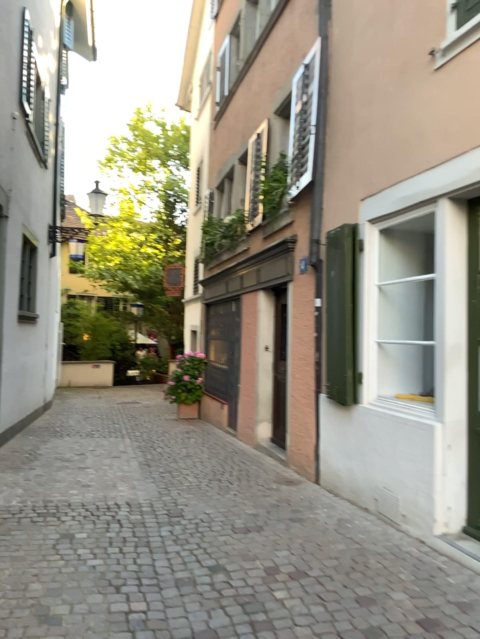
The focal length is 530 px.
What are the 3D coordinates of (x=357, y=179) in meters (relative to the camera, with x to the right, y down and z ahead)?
(0.99, -1.12, 4.46)

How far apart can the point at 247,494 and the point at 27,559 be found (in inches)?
77.6

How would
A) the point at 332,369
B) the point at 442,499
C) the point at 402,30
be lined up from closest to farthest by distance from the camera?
the point at 442,499 < the point at 402,30 < the point at 332,369

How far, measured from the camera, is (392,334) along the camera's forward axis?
445 centimetres

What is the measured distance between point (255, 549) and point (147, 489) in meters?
1.63

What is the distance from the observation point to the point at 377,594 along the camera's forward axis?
2783mm

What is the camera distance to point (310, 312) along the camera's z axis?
499 centimetres

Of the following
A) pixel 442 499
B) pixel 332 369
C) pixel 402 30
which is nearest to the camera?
pixel 442 499

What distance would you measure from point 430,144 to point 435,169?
20 centimetres

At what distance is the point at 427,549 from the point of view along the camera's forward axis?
3348 mm

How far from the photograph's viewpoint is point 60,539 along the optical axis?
349 cm

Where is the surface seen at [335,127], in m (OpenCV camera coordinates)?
(0.87, -1.68, 4.82)

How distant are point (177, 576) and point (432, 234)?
3.06 m

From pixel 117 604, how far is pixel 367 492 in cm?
219

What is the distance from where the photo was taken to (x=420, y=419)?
3.66 meters

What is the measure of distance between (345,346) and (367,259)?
0.77m

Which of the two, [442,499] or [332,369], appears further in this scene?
[332,369]

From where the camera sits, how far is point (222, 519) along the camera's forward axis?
3.95m

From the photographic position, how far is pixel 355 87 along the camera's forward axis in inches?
181

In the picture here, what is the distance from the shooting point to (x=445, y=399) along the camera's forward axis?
3.47 m

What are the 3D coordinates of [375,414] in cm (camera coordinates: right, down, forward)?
(106, 79, 413)
